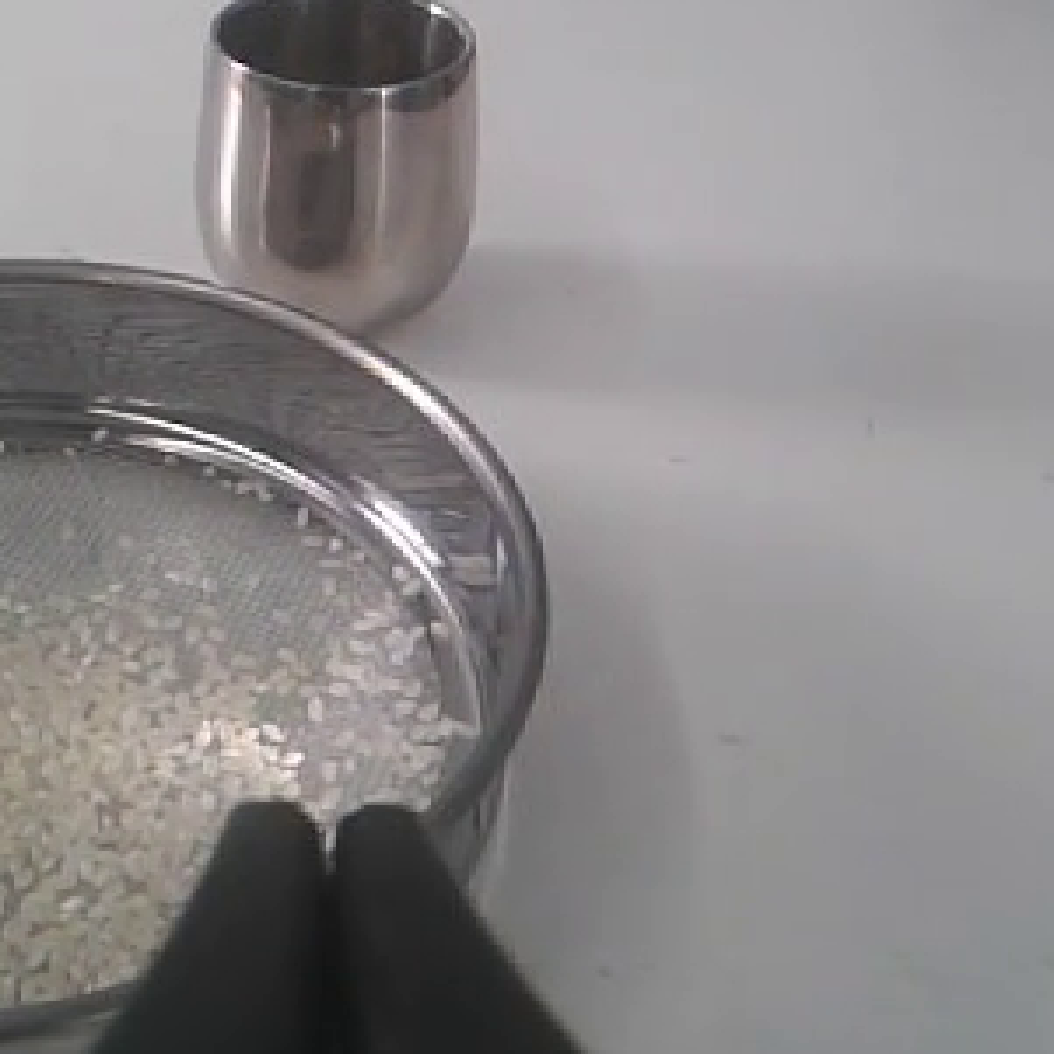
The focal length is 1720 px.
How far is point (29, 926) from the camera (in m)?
0.30
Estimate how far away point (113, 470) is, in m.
0.41
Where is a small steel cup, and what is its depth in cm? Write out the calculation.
Pixel: (313, 89)
Opposite edges: (201, 157), (474, 157)
Apparent span = 474 - 201 = 273 px
True span ~ 7.0 cm
Depth = focal length * true span / apparent span = 1720 * 7.0 / 273 = 44.1 cm
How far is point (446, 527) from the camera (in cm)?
36.8
